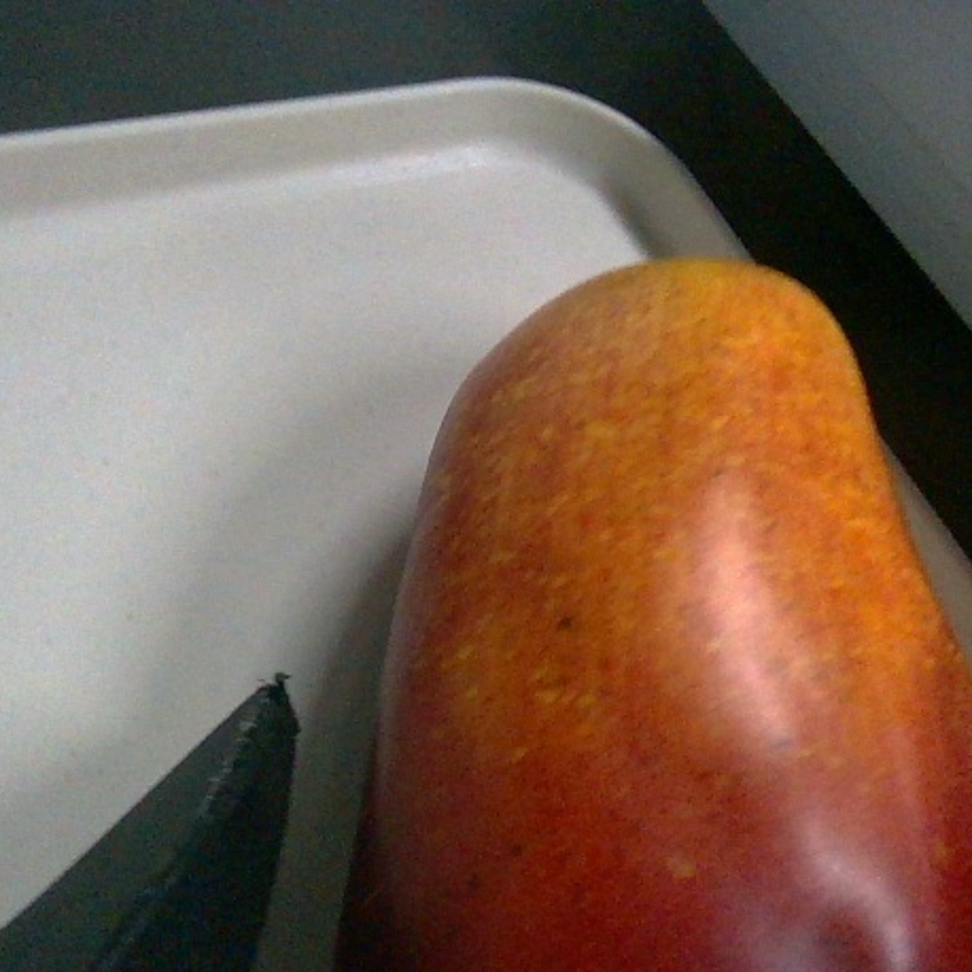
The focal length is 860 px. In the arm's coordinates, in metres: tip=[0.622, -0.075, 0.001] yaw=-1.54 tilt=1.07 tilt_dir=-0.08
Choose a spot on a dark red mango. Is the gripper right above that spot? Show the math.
Dark red mango: at (697, 701)
Spot straight below the gripper: (596, 719)
Offset right in the picture: about -0.003 m
Offset up in the picture: about -0.011 m, after correcting for the viewing angle (in raw pixels, the point is above the landing spot)
Picture right, in the arm's axes = (cos(yaw), sin(yaw)) = (cos(-1.54), sin(-1.54)) = (0.031, -1.000)
Picture up, in the arm's axes = (-sin(yaw), cos(yaw)) = (1.000, 0.031)
Move = offset right * picture right + offset up * picture up = -0.003 * (0.031, -1.000) + (-0.011) * (1.000, 0.031) = (-0.011, 0.003) m
New position = tip + move = (0.622, -0.075) + (-0.011, 0.003) = (0.611, -0.072) m
Length of the move = sqrt((-0.011)^2 + 0.003^2) = 0.011 m
Lined up (within 0.02 m)? 0.011 < 0.02, so yes
